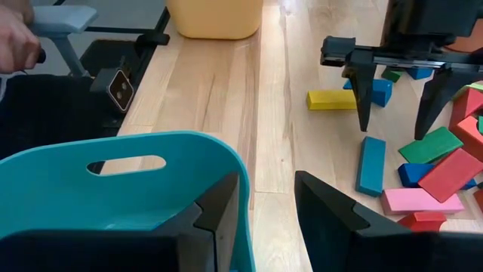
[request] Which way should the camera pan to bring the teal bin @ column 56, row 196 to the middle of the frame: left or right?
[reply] Left.
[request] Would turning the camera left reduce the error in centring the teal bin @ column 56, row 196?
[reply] Yes.
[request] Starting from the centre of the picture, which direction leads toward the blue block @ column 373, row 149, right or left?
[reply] Right.
